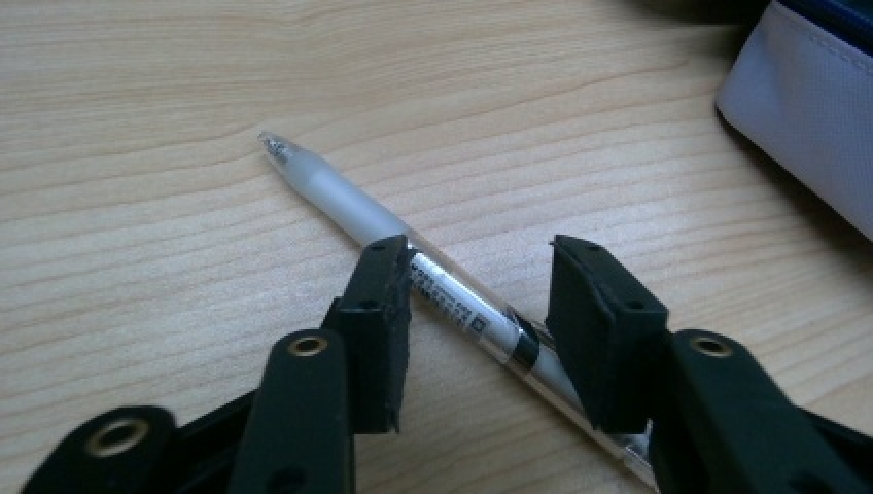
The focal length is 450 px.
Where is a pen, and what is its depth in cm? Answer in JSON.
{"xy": [513, 338], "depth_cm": 10.4}
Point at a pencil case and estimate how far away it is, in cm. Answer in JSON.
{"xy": [795, 95], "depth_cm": 12.8}
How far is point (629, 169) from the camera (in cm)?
14.1
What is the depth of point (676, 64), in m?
0.168
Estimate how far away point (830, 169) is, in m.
0.123
